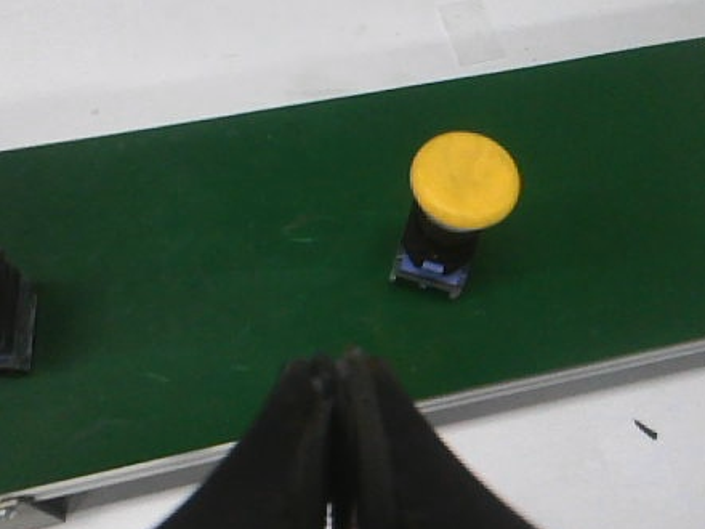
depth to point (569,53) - 18.5 inches
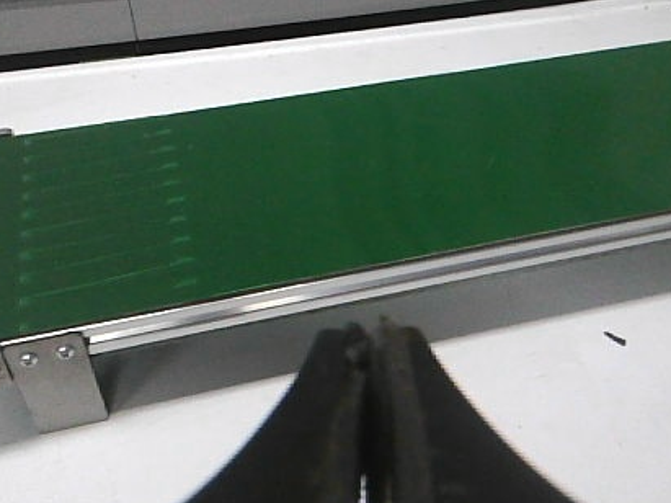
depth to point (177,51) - 25.4 inches
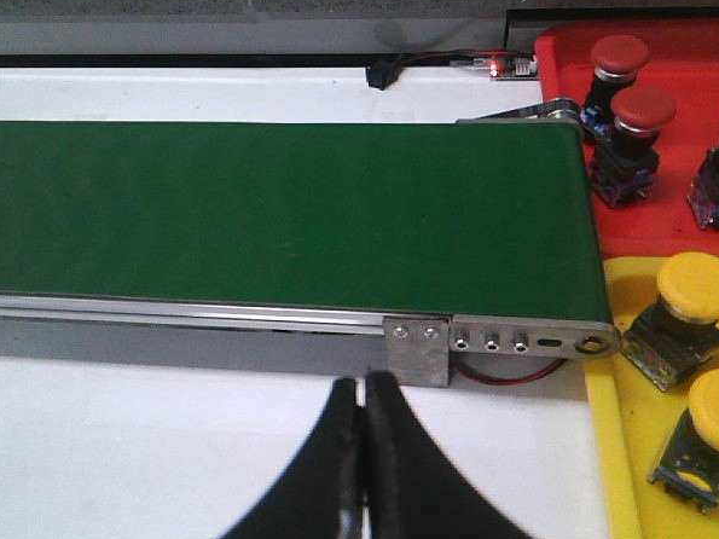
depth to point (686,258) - 11.6 inches
